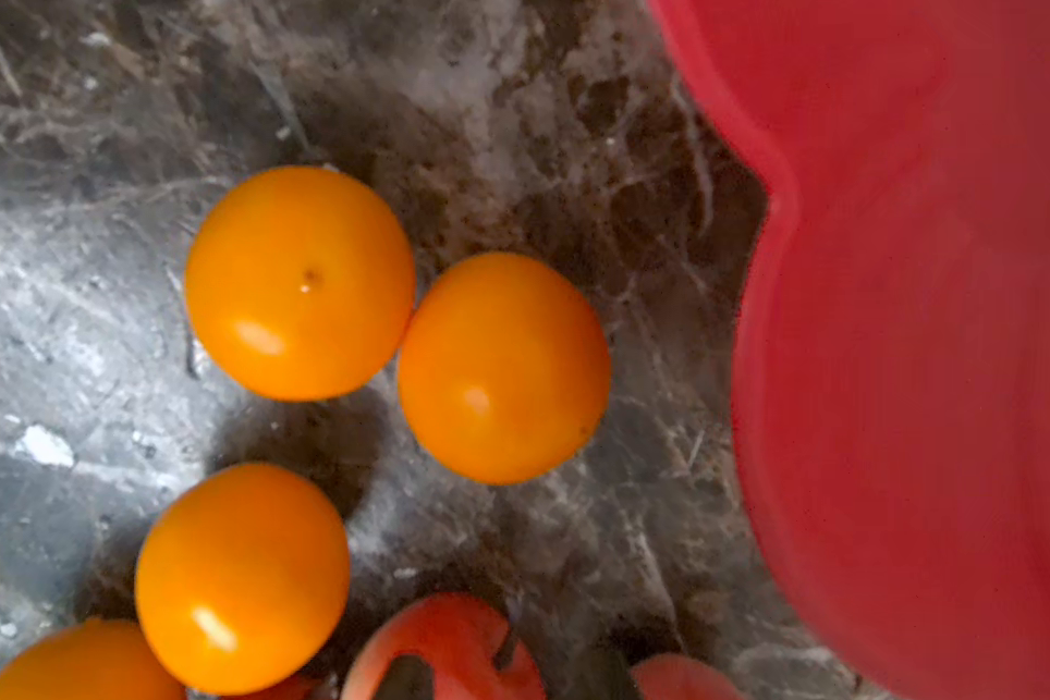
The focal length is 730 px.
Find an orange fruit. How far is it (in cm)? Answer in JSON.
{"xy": [297, 267], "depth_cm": 9.8}
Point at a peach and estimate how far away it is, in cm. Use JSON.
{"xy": [450, 629], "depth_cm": 12.8}
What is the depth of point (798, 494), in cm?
8.6
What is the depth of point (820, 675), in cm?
15.8
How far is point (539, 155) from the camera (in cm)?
12.5
